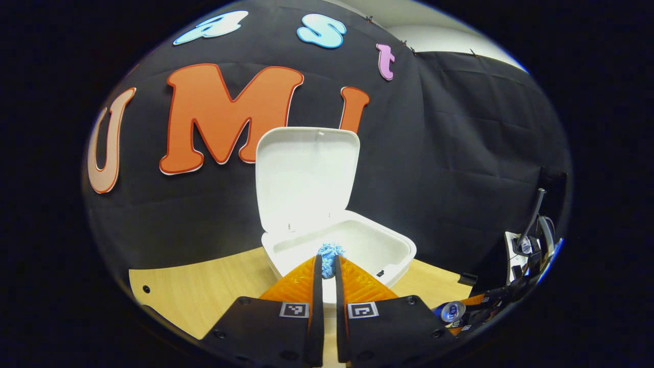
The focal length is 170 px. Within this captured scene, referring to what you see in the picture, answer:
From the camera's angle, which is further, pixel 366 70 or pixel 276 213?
pixel 366 70

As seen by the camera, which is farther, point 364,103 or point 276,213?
point 364,103

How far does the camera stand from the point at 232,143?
1.116 feet

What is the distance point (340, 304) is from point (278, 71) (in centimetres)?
51.2

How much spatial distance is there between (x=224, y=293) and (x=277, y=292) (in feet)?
1.542

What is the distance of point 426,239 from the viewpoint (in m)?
0.815

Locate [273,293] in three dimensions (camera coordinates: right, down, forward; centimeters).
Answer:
(-3.2, 7.2, 7.4)

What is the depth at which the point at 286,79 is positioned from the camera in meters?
0.346

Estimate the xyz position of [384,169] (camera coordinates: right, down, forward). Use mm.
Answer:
(273, -98, 747)

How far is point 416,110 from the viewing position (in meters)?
0.707

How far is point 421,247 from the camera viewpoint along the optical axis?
2.757 feet

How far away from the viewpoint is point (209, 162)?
1.041ft

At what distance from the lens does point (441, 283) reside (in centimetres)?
35.0

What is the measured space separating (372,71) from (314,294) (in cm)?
82.8

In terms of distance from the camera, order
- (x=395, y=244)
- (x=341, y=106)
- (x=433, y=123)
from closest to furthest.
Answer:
1. (x=395, y=244)
2. (x=341, y=106)
3. (x=433, y=123)

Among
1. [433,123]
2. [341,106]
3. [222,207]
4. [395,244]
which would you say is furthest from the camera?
[433,123]

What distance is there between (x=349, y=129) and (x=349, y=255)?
1.598ft

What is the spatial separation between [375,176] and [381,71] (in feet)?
1.928

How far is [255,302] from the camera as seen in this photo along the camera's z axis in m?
0.057

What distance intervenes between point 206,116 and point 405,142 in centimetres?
82.8

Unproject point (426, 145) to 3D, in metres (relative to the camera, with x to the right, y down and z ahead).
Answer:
(0.542, -0.259, 0.755)

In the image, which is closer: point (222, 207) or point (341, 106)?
point (222, 207)

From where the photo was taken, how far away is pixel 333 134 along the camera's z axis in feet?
0.846
